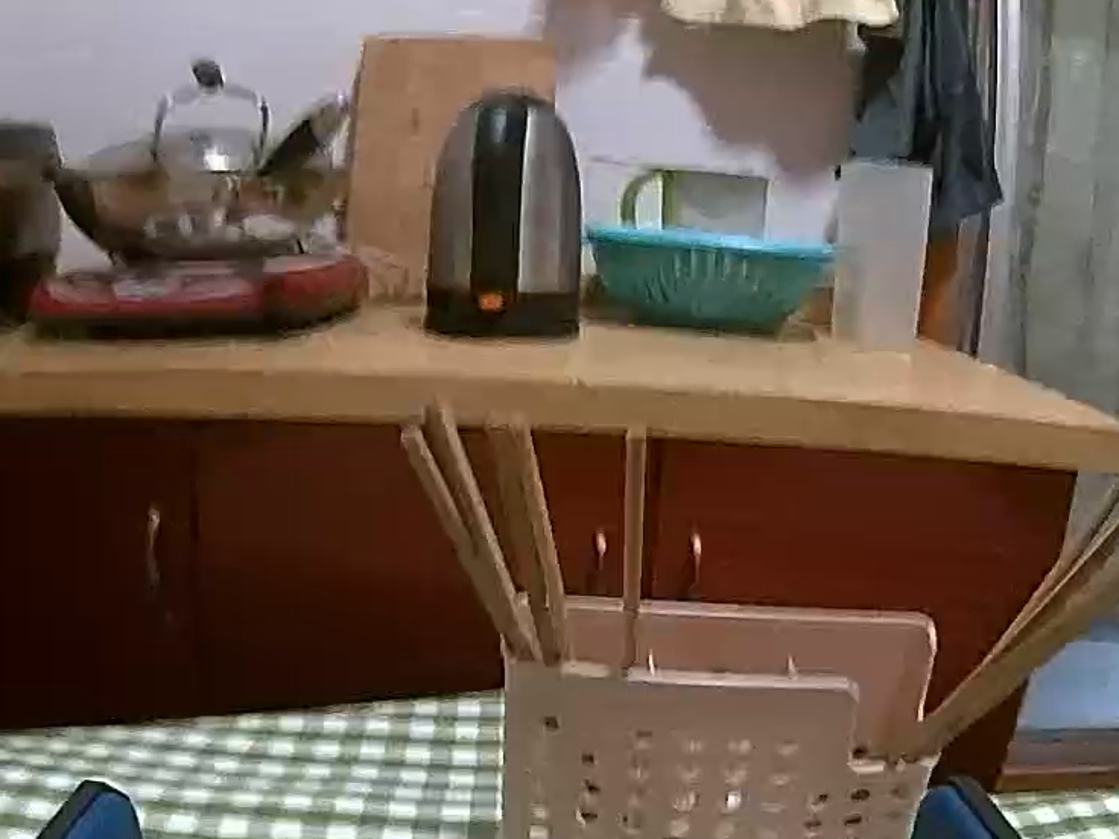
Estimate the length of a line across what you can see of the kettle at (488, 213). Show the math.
True size: about 13.8 cm
Opposite edges: (432, 213), (580, 213)
Apparent size = 580 - 432 = 148 px
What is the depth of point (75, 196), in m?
0.814
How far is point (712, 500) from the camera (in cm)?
71.5
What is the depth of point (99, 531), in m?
0.736
